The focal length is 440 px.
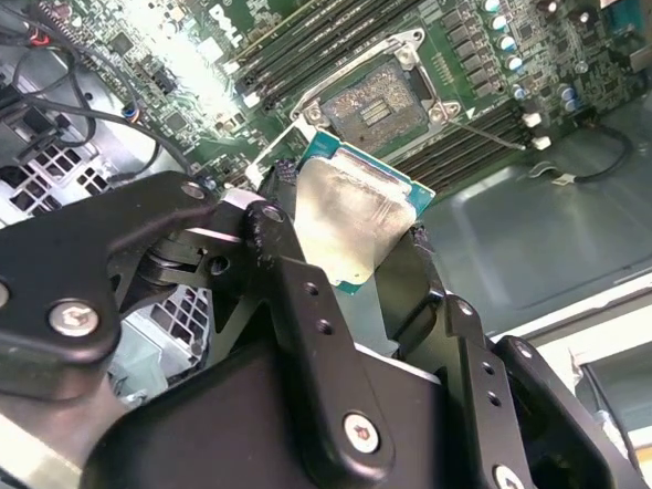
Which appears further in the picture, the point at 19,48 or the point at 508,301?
the point at 19,48

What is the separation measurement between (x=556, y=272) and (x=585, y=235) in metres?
0.030

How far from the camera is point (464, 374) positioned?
3.50 inches

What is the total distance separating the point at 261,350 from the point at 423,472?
33 millimetres

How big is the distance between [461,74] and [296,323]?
268 millimetres

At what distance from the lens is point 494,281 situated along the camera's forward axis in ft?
0.868

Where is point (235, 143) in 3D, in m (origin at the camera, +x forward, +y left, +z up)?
(0.320, 0.066, 0.074)

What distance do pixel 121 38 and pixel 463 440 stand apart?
12.02 inches

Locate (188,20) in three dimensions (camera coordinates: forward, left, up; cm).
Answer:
(27.2, 8.7, 14.1)

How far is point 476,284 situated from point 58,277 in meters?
0.245

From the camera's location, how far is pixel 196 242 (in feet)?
0.331

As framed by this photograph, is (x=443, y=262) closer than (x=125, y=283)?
No

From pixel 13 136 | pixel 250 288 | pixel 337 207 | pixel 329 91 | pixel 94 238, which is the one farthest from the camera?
pixel 329 91

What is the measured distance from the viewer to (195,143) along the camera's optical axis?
31.9 centimetres

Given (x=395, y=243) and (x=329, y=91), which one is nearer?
(x=395, y=243)

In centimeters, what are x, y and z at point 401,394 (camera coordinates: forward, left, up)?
(8.3, -1.4, -2.8)

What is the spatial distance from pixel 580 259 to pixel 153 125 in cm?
28.8

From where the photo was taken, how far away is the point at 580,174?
28.6 centimetres

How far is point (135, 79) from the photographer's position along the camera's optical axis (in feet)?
0.961

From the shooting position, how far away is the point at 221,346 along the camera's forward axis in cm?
9.8

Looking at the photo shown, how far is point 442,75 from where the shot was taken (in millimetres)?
292

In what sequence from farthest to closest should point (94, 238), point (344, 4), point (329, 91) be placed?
point (329, 91), point (344, 4), point (94, 238)

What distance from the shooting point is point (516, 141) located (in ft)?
1.033
